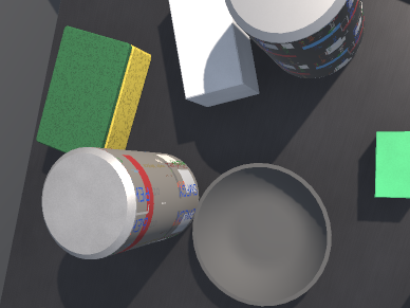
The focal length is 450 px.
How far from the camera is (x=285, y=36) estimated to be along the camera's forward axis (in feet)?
0.827

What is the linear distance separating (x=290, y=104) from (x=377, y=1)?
0.096m

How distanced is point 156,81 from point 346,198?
0.190m

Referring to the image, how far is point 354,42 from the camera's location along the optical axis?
0.315 metres

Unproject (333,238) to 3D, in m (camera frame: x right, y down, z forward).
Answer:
(0.099, 0.065, 0.342)

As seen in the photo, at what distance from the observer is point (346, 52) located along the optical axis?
12.39 inches

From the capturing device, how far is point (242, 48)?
344 millimetres

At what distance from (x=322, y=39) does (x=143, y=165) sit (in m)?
0.142

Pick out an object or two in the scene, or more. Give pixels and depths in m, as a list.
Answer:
- box (208, 33): 0.338 m
- block (398, 164): 0.302 m
- can (116, 200): 0.287 m
- bowl (261, 234): 0.359 m
- sponge (92, 92): 0.381 m

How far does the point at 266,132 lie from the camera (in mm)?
365

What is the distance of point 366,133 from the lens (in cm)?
33.6

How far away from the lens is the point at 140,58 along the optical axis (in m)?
0.389

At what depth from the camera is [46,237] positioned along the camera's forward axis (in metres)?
0.443

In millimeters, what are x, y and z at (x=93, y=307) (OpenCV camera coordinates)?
(-105, 144, 420)
